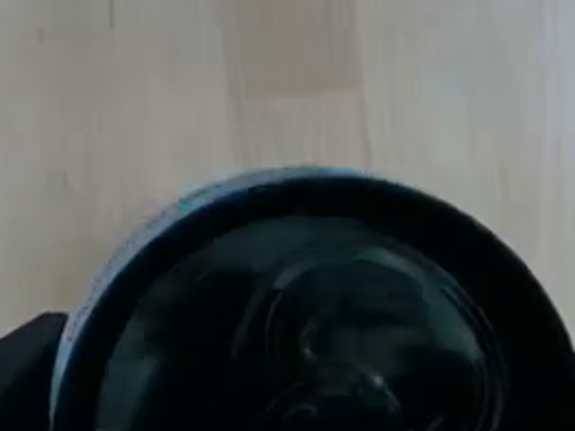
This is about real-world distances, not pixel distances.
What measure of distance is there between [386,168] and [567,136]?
2.68 inches

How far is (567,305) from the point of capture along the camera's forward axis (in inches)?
10.32

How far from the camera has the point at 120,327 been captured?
8.1 cm

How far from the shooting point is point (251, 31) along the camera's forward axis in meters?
0.238

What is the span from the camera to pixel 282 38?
24.0 cm

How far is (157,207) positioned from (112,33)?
0.059m

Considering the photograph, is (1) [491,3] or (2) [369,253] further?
(1) [491,3]

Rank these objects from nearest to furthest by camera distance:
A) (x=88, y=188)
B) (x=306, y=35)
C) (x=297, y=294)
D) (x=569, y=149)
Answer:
(x=297, y=294)
(x=88, y=188)
(x=306, y=35)
(x=569, y=149)

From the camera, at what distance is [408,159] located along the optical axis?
0.820 ft

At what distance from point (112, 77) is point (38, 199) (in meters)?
0.046

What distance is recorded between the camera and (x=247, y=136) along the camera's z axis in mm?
236

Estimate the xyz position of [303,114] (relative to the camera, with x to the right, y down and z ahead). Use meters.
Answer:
(0.005, -0.034, 0.241)

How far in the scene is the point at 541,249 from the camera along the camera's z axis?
0.261 meters

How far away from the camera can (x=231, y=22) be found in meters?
0.236

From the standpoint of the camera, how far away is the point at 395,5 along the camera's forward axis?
0.251 metres

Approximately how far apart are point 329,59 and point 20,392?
0.188m

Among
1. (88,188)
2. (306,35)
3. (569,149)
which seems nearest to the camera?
(88,188)

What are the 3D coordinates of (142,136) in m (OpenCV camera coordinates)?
(-0.048, -0.026, 0.227)

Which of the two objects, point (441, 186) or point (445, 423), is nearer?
point (445, 423)

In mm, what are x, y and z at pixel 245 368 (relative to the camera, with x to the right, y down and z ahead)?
(-5, 18, 83)

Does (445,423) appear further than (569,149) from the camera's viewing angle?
No

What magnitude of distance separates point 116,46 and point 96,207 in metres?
0.053

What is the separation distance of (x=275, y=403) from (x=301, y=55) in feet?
0.578
